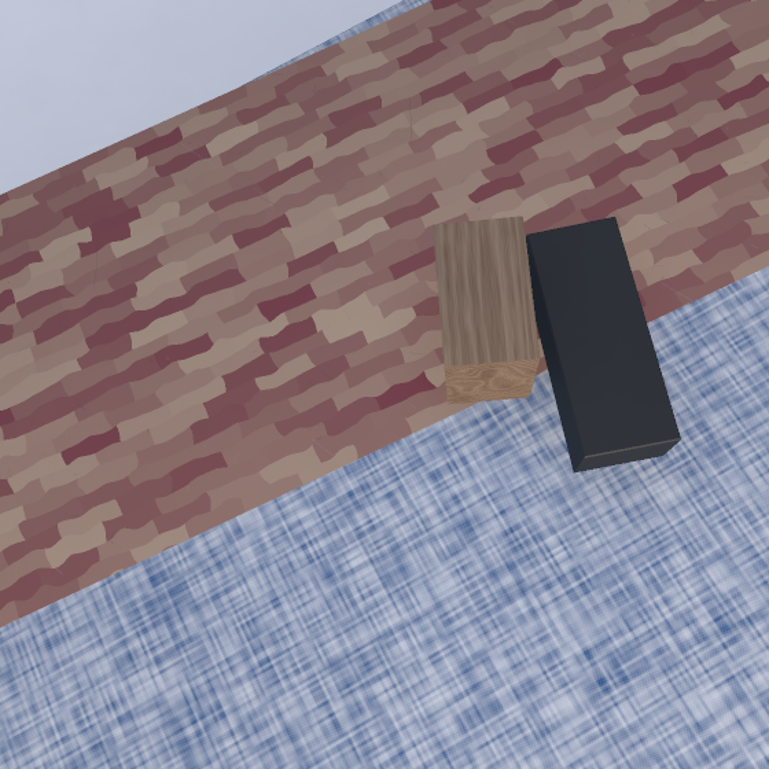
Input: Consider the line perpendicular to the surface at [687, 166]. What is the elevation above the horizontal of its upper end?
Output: approximately 90°
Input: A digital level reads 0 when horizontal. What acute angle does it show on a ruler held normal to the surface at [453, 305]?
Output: approximately 90°
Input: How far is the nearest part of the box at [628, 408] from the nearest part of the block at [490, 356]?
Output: approximately 0.005 metres
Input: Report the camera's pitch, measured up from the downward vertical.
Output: approximately 18°
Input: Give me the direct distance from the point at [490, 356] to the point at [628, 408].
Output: approximately 0.077 metres
